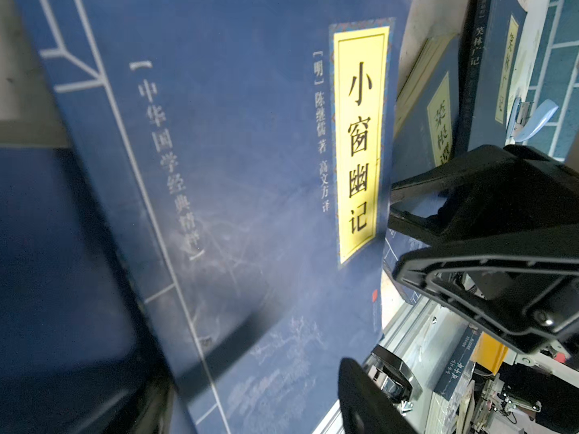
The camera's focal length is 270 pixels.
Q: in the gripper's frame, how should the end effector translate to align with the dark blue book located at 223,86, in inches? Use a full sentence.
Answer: The horizontal and vertical correction to target the dark blue book located at 223,86 is 0.3 in left and 3.3 in up.
